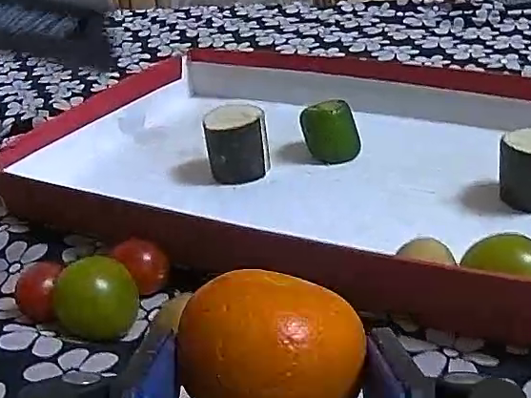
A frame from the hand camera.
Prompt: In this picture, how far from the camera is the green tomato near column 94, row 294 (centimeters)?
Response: 26.9 cm

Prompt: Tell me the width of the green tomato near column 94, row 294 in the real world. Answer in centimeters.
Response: 3.4 cm

